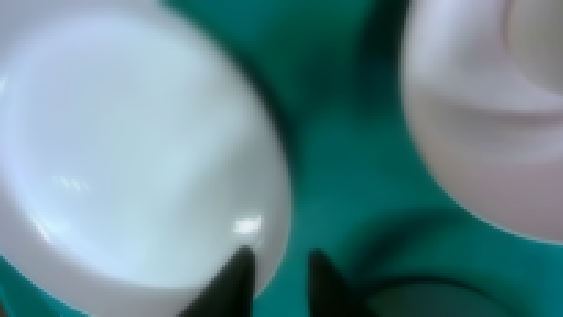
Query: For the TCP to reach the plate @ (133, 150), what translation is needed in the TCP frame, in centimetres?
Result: Should be 8.2 cm to the left, 0.8 cm up and 7.3 cm forward.
